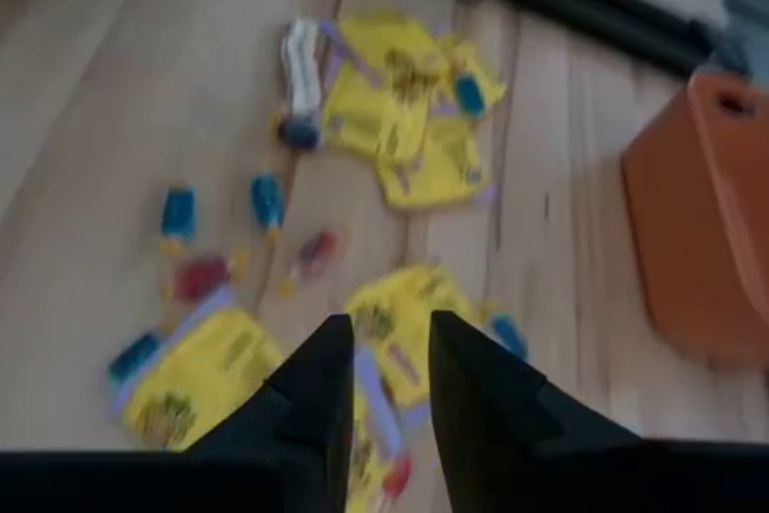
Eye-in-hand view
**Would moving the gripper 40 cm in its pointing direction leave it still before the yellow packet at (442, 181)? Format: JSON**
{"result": false}

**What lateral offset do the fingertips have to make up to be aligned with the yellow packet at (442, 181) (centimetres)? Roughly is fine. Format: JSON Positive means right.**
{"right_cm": 7}

